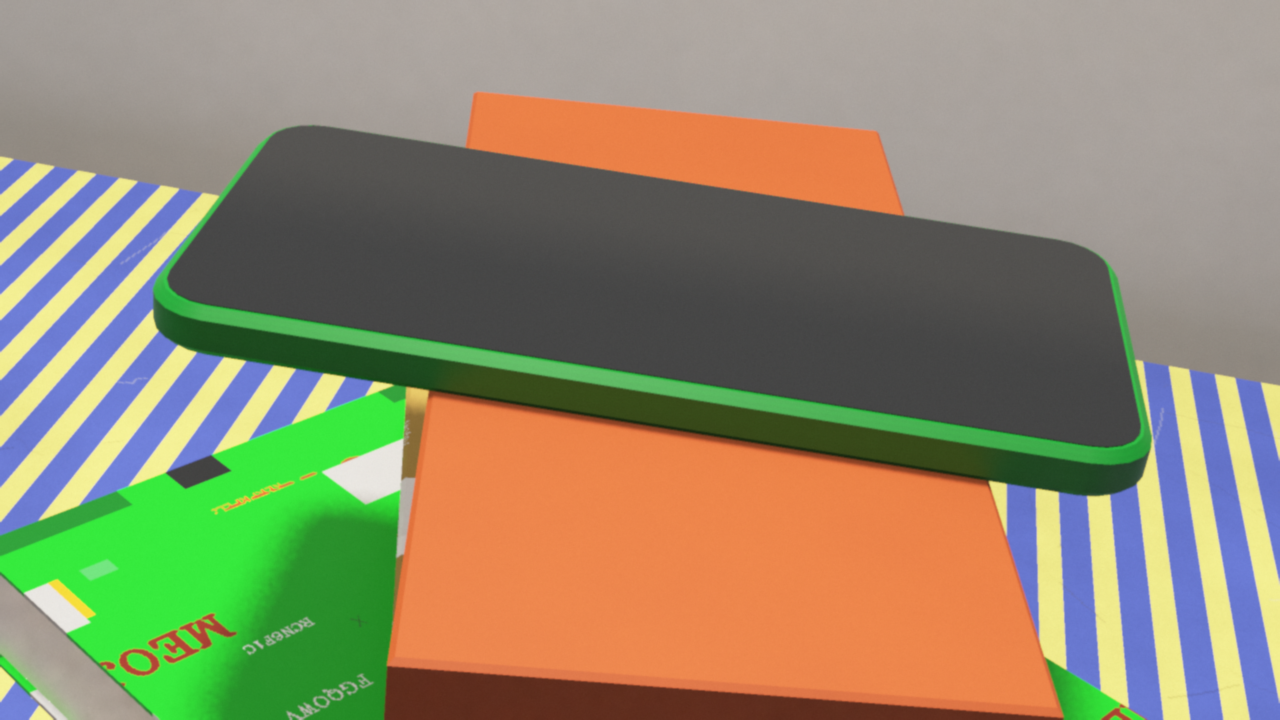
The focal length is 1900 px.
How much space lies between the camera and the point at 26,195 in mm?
648

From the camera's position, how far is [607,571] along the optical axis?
243 mm

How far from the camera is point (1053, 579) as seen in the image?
520mm

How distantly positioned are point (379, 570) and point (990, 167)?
1.134 ft

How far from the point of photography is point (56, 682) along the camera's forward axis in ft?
1.154

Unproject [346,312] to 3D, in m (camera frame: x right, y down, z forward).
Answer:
(-0.043, -0.007, 0.276)

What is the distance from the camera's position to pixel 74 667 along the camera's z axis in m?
0.344

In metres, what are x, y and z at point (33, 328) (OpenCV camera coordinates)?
(-0.183, -0.009, 0.573)

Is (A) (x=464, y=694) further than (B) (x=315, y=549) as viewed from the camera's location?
No

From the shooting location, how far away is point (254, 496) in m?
0.381

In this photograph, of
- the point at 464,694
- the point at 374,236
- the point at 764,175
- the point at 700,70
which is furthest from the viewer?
the point at 700,70

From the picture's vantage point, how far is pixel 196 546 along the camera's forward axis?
364 millimetres

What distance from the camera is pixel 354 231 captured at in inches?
11.76

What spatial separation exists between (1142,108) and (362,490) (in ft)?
1.135

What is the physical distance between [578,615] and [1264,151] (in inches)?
18.07

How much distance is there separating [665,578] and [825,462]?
39mm

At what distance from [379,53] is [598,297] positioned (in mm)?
396

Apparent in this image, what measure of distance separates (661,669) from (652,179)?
12.2cm

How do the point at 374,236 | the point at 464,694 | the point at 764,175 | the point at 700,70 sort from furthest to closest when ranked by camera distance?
the point at 700,70
the point at 764,175
the point at 374,236
the point at 464,694

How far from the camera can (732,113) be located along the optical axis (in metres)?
0.653

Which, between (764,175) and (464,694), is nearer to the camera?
(464,694)

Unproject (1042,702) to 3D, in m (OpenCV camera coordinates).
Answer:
(0.049, 0.041, 0.230)

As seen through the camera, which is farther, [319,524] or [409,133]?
[409,133]
